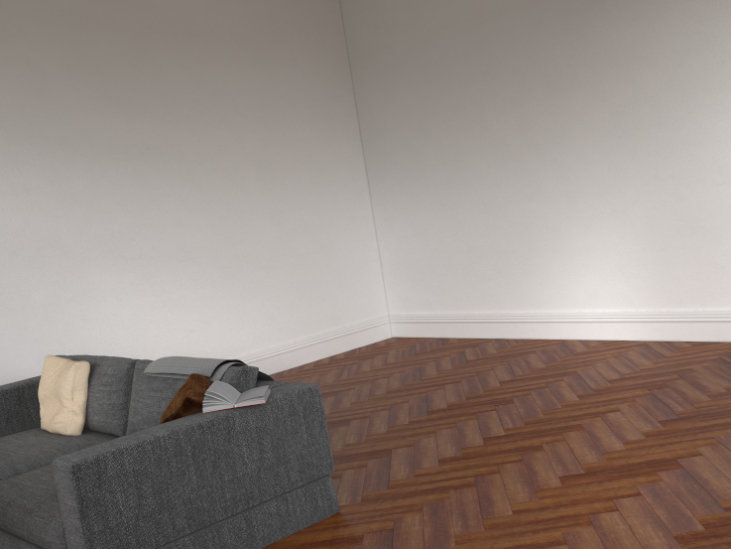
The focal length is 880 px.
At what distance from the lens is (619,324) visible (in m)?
7.21

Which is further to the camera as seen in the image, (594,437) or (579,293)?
(579,293)

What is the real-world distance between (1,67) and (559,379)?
4769 mm

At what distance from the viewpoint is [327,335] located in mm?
8752

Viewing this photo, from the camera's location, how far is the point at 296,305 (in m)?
8.53

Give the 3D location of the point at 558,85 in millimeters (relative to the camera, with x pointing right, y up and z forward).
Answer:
(1608, 1565, 7283)

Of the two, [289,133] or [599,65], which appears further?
[289,133]

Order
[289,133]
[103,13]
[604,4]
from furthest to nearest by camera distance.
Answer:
[289,133] > [103,13] > [604,4]

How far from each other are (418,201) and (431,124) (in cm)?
77

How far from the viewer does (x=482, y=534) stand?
368 centimetres

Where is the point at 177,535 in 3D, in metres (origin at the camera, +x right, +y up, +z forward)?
(-0.78, -1.09, 3.68)

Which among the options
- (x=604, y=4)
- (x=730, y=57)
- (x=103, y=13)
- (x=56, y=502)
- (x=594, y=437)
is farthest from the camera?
(x=103, y=13)

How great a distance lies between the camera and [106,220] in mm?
7306

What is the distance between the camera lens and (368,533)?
3.91 m

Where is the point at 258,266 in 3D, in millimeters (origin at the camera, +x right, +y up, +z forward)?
(-995, 72, 8260)

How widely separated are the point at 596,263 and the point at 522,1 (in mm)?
2291

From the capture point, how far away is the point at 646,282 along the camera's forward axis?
22.9ft

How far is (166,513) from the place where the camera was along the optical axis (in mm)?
3647

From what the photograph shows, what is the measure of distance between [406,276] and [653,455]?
492cm

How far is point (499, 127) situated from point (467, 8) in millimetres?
1095

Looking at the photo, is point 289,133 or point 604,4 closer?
point 604,4

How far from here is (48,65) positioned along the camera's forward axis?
278 inches

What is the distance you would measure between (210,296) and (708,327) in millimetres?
4218
